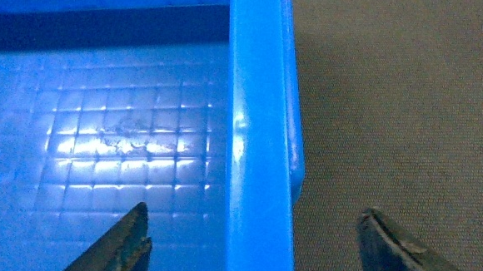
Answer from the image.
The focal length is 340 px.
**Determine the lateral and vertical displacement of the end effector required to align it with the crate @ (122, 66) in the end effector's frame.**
It's 9.9 cm left and 2.3 cm down in the gripper's frame.

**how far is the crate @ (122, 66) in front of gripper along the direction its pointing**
About 20.6 cm along the axis.

